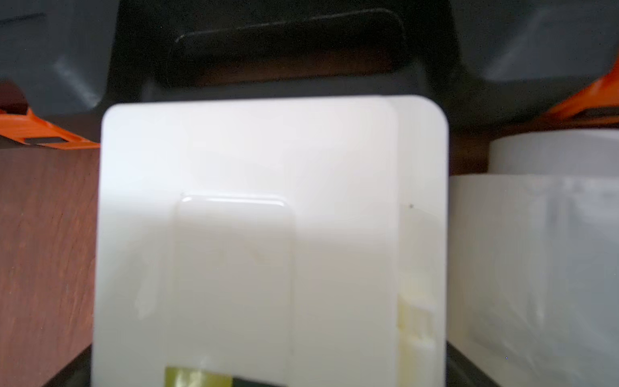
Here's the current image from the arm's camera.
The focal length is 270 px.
### what depth is pixel <141, 48> at
Report lengths in m. A rough figure will do. Answer in JSON.
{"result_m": 0.10}

### Would you say the roll near <556, 279> sits under 0.04 m away from the camera? Answer in JSON.
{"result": false}

### Checking: how far is pixel <569, 96> from my camera right now in m? A rough figure will do. Answer in JSON.
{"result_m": 0.09}

### Can you tell if pixel <23, 175> is closer to the camera than pixel <444, 48>? Answer in JSON.
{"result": false}

